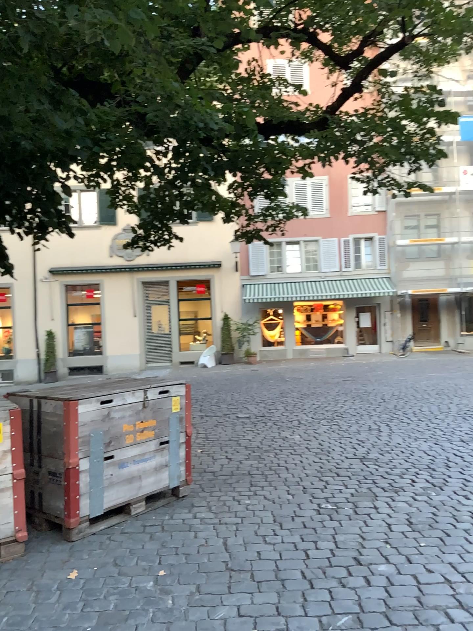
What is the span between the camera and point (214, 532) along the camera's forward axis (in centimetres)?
357

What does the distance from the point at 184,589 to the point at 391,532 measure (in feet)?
4.81

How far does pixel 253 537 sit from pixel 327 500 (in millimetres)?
893

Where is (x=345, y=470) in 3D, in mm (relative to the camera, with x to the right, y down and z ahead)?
(1017, 1507, 4891)

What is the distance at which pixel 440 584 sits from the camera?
2.84 meters

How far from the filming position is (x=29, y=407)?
371 centimetres

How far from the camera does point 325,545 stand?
3.34 metres

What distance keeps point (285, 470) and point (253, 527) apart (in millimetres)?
1338

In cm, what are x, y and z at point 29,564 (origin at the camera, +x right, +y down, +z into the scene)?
(-124, 154, 317)

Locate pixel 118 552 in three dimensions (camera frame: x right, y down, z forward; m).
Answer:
(-0.73, 1.52, 3.30)

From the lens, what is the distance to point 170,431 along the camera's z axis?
4301 mm

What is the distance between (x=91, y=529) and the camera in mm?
3627

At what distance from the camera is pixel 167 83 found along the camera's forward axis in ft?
14.8

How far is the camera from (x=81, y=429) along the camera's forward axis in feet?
11.9

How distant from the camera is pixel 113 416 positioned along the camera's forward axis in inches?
151

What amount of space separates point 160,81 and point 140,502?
3.47m
